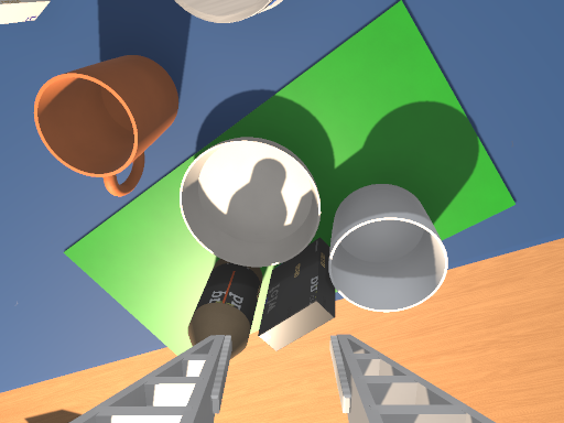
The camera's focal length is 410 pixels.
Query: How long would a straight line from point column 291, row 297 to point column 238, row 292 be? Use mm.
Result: About 56mm.
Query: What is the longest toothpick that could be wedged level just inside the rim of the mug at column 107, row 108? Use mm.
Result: About 70mm.
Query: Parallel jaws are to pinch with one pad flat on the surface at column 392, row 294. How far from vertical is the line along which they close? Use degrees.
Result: About 87 degrees.
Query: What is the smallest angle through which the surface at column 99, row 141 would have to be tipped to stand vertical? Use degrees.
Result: About 1 degree.
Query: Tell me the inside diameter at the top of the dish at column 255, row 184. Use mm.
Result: About 126mm.
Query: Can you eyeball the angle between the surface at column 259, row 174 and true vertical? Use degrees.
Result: About 90 degrees.
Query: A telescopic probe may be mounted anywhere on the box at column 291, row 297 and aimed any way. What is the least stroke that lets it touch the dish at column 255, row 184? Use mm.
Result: About 12mm.
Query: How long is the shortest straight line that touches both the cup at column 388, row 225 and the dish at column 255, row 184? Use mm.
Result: About 14mm.
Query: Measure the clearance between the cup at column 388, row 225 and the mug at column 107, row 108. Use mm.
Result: About 168mm.
